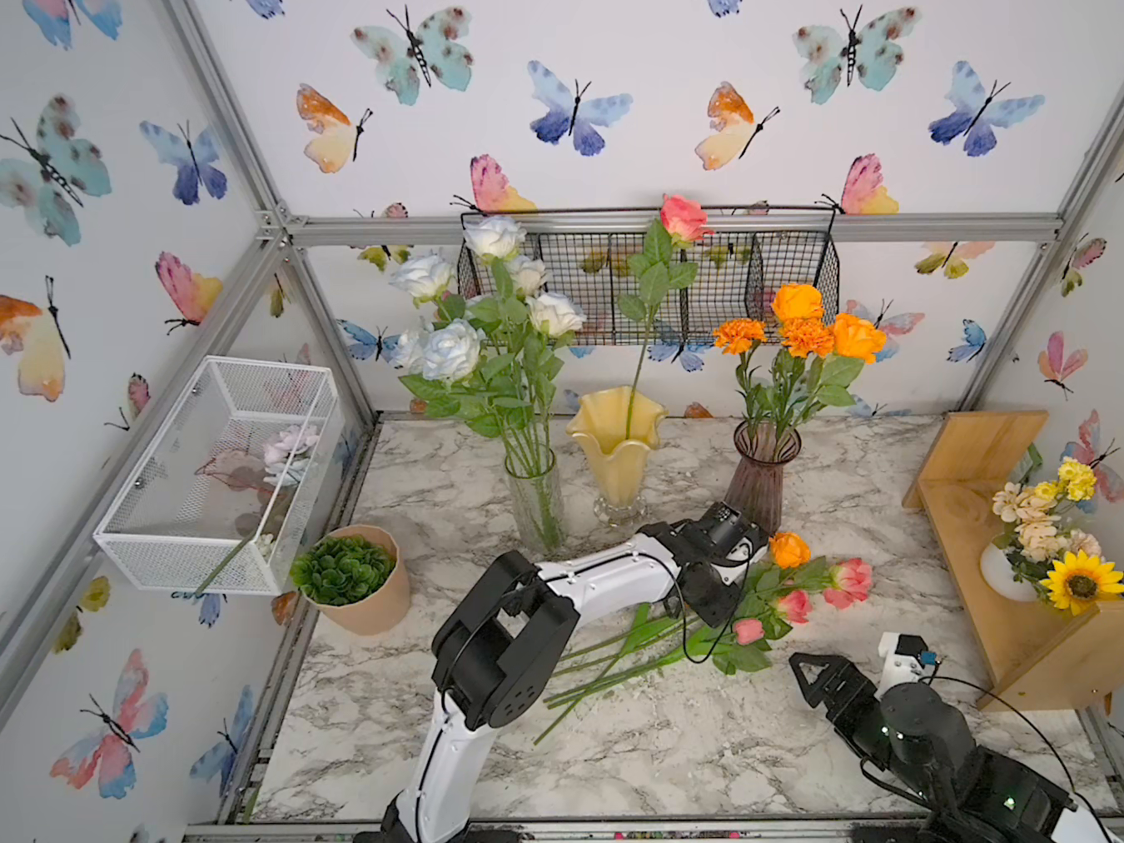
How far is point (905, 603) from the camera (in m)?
0.984
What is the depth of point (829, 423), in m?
1.232
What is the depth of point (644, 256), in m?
0.866
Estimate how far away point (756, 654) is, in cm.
91.3
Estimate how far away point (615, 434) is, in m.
0.992
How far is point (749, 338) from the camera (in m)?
0.851
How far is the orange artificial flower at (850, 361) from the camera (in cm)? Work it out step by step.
Actual size ≈ 12.0 cm
Edges: (838, 406), (863, 316)
Size in pixels = √((863 - 838)² + (406 - 316)²) = 93 px
Focal length ≈ 630 px
Distance = focal length · actual size / size in pixels = 630 · 12.0 / 93 = 81.3 cm
